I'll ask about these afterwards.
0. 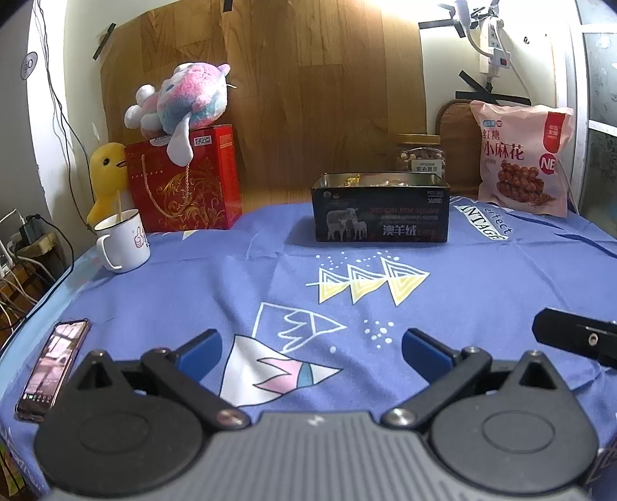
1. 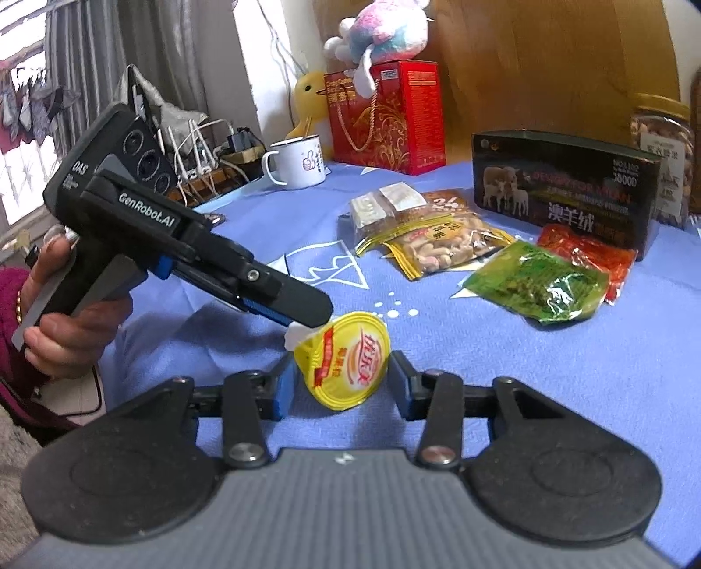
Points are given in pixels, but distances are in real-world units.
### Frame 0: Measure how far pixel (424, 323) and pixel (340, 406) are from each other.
They're about 12.2 centimetres apart.

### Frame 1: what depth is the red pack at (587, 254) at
The camera is 19.6 centimetres from the red pack at (587, 254).

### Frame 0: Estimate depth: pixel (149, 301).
Roughly 32.7 centimetres from the viewpoint.

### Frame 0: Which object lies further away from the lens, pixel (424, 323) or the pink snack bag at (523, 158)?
The pink snack bag at (523, 158), it's more distant.

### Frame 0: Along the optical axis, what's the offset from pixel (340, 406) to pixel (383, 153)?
Around 38.3 centimetres deeper.

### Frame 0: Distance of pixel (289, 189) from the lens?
Roughly 62.2 centimetres.

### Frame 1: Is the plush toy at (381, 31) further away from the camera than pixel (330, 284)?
yes

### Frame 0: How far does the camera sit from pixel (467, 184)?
Depth: 58.3 centimetres.

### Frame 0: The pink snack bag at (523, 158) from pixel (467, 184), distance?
I'd say 16.5 centimetres.

